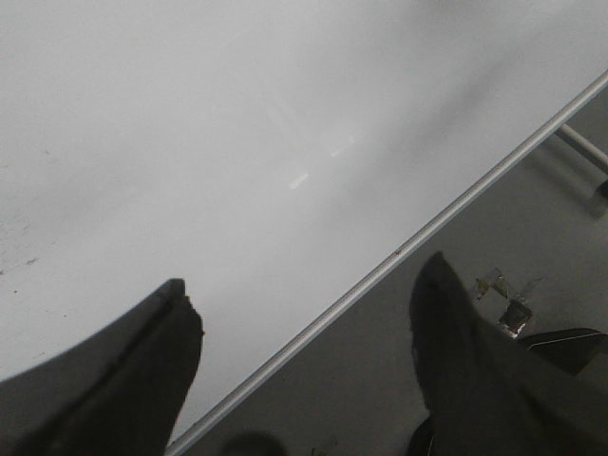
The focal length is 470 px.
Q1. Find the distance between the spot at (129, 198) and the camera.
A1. 0.309 m

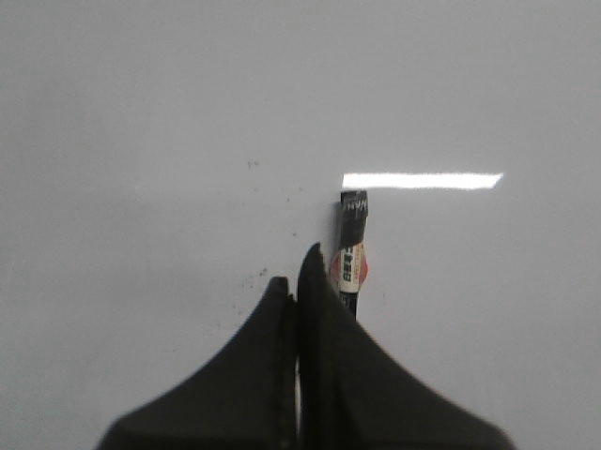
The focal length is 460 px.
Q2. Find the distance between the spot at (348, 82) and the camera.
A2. 0.375 m

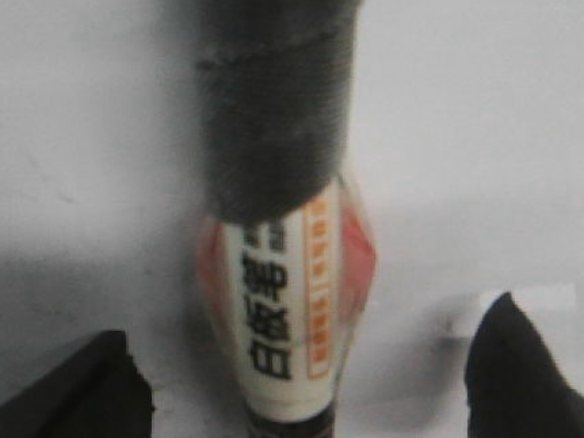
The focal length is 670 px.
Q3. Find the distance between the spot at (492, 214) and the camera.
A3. 0.115 m

